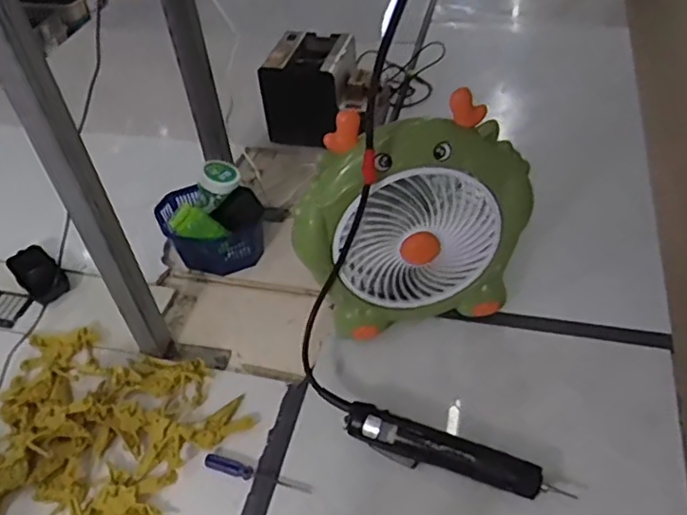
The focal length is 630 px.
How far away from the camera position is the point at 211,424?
26.84 inches

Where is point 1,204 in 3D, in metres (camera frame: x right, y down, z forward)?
(-0.614, -0.095, 1.128)

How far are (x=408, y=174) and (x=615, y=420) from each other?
34.3 cm

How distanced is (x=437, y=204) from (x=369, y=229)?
3.12 inches

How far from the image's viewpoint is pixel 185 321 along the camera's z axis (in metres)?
0.810

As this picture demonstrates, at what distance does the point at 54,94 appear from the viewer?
53.1cm

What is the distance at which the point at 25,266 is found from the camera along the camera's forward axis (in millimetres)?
834

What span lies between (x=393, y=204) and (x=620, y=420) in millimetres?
333

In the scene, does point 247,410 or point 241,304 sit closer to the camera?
point 247,410

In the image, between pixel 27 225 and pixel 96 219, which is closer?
pixel 96 219

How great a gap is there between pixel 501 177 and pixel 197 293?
16.77 inches

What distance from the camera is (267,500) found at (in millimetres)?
634

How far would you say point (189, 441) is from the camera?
67.0cm

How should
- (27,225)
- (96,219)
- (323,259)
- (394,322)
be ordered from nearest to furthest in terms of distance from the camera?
1. (96,219)
2. (323,259)
3. (394,322)
4. (27,225)

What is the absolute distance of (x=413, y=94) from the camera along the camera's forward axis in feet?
3.655

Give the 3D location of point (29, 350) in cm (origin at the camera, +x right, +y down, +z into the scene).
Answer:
(-39.0, 11.5, 78.3)

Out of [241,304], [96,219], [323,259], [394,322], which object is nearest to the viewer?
[96,219]

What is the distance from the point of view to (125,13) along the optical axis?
1.139m

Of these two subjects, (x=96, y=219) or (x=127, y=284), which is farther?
(x=127, y=284)

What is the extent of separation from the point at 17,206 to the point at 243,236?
21.61 inches

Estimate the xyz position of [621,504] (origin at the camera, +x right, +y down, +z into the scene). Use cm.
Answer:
(26.6, 23.5, 60.9)

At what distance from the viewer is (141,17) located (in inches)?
44.49

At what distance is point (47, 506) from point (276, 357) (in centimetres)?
28.5
